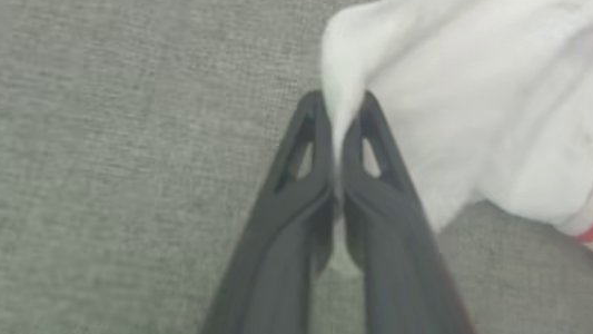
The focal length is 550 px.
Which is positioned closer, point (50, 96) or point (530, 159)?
point (530, 159)

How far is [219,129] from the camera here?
0.157 m

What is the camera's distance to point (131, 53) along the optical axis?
0.525ft

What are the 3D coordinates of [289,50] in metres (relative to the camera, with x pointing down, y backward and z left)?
(-0.035, -0.164, 0.002)

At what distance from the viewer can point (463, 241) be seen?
0.504 ft

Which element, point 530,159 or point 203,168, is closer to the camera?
point 530,159

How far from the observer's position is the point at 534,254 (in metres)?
0.155

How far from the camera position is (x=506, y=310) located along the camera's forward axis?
0.498 feet

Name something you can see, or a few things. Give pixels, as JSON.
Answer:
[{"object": "white cloth", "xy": [512, 60]}]

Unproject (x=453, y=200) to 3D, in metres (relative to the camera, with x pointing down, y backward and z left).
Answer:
(0.008, -0.132, -0.038)

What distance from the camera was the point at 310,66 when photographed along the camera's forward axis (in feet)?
0.534

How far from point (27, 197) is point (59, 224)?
1.1 centimetres

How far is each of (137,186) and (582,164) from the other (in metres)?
0.115

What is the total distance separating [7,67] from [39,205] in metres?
0.041

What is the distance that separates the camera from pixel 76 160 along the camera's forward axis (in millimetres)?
153

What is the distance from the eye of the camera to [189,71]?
0.160m

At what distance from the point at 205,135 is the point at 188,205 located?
0.019 metres
